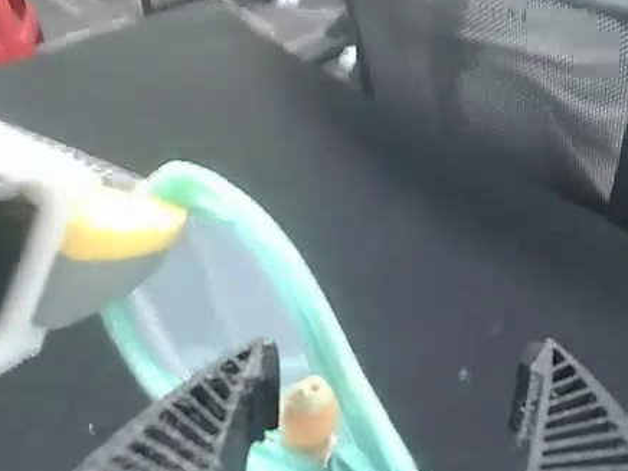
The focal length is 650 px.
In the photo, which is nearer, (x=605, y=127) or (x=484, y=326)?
(x=484, y=326)

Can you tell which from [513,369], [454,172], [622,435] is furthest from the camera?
[454,172]

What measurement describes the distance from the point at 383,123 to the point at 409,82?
139mm

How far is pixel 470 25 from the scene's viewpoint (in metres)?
0.563

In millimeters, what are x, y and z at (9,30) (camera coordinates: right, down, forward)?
(-749, -503, 1657)

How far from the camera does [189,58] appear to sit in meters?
0.625

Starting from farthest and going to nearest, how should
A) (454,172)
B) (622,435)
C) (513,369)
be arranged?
(454,172)
(513,369)
(622,435)

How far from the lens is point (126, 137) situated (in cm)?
54.0

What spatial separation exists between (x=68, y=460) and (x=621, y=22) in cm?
45.0

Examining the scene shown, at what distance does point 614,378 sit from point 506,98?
28.9cm

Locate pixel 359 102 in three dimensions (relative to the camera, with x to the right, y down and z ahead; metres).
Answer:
(0.040, -0.117, 0.581)

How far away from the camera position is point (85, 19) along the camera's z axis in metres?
2.085

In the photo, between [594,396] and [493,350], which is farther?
[493,350]

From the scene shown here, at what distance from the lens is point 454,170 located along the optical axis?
51.7 centimetres

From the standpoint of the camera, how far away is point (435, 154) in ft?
1.744

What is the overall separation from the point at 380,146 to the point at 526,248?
0.149m

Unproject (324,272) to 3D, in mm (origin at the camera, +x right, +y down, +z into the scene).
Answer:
(7, 25, 439)

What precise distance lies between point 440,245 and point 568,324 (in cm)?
10.0

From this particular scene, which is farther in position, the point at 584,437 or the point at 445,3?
the point at 445,3

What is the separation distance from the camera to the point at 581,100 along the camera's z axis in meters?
0.523

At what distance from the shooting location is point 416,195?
0.497 metres

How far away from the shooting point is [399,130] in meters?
0.555

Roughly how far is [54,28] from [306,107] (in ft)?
5.721
